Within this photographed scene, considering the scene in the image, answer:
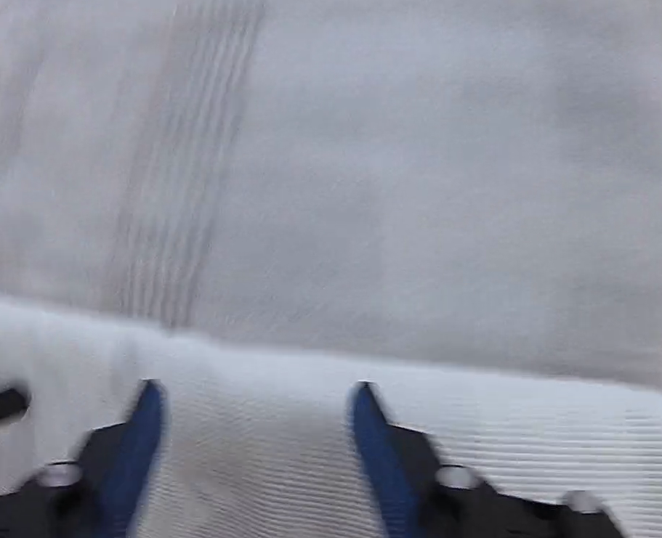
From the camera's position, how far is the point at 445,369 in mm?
181

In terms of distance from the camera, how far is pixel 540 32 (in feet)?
0.620

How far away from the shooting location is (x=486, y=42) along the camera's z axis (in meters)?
0.197

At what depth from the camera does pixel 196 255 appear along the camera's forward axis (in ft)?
0.735

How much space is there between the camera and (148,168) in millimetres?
243

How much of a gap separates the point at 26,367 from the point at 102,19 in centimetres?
27.5

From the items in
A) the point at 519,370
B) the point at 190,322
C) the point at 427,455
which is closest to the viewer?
the point at 427,455

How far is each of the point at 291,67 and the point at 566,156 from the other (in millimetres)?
148

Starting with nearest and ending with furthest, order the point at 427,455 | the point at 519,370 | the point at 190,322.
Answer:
the point at 427,455, the point at 519,370, the point at 190,322

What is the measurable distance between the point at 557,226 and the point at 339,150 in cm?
10.7

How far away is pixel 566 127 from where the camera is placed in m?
0.182

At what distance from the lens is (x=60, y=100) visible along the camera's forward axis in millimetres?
281

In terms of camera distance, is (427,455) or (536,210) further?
(536,210)

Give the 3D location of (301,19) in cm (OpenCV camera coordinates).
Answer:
(-1.1, -14.3, 22.9)

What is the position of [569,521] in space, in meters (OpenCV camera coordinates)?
(0.047, 0.046, 0.066)

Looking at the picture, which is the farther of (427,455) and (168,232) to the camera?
(168,232)

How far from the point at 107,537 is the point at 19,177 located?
324 millimetres

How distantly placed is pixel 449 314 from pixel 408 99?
0.103m

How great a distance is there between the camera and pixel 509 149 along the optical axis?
18.9 centimetres

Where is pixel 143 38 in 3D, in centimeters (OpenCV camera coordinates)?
(-12.4, -16.4, 26.5)

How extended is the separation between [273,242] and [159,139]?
103 mm

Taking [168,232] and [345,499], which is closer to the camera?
[345,499]

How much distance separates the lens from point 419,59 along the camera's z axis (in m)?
0.206
